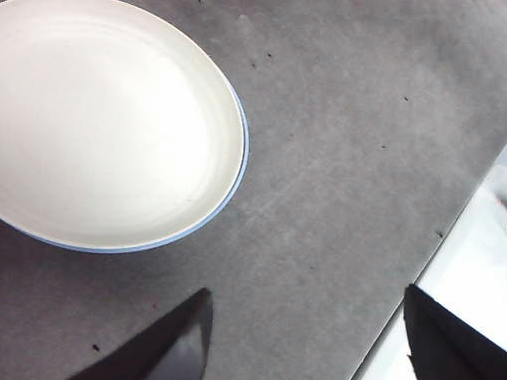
Checking: how far is the white plate seen at (117, 126) from my camera right now? Roughly is fine.
Answer:
12 inches.
Tell me if the white plate seen at (117, 126) is further right than the fingers.
Answer:
no
